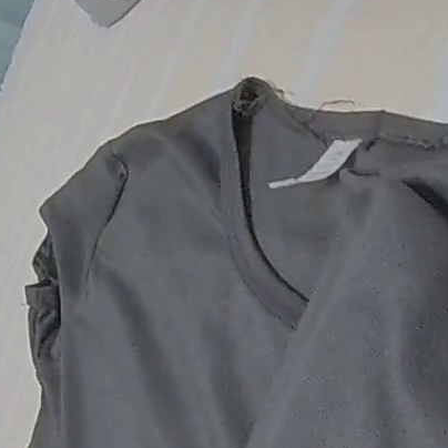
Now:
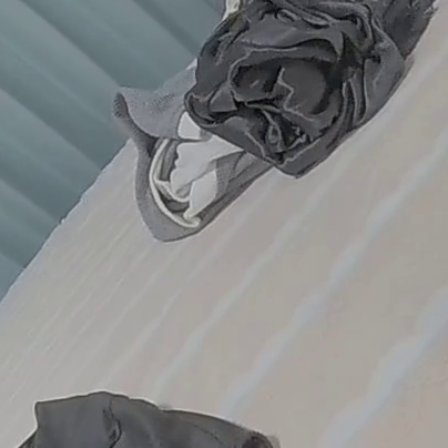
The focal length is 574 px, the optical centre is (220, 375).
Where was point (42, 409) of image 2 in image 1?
[47, 208]
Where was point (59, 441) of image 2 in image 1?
[73, 219]
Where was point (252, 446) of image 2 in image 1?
[249, 89]
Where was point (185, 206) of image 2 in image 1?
out of view
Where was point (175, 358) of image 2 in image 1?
[157, 91]
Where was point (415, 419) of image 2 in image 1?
out of view
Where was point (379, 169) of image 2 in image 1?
out of view
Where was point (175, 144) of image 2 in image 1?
out of view
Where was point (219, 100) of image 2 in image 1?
out of view
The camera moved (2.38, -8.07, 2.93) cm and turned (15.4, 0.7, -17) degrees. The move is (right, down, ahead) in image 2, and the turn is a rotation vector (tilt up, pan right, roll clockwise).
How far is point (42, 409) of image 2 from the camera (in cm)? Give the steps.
In image 1: (47, 208)
Lens distortion: too large to triangulate
Estimated depth ≈ 45.5 cm
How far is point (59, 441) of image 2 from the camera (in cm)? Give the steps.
In image 1: (73, 219)
Lens distortion: too large to triangulate
Estimated depth ≈ 39.9 cm
